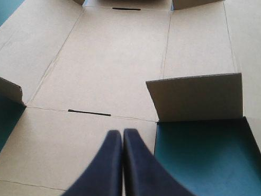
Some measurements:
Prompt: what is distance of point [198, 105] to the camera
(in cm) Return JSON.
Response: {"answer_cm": 30.8}

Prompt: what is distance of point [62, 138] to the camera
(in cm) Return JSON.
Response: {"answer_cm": 31.9}

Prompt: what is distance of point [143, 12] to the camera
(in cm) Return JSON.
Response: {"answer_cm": 51.5}

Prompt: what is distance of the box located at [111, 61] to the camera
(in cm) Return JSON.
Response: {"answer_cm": 41.5}

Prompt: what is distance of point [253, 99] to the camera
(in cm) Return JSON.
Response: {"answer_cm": 35.5}

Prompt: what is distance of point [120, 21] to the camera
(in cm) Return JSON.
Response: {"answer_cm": 49.3}

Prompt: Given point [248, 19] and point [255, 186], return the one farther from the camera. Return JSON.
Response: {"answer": "point [248, 19]"}

